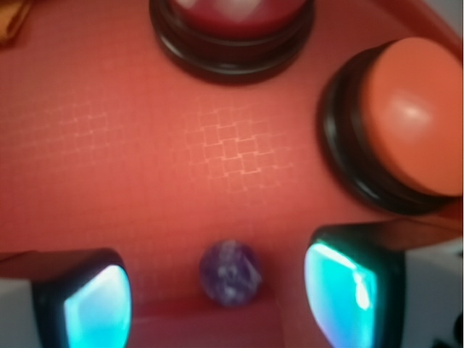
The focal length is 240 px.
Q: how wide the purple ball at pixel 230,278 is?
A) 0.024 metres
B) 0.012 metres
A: A) 0.024 metres
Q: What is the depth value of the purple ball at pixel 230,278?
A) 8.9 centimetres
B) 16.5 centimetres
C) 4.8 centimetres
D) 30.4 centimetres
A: A) 8.9 centimetres
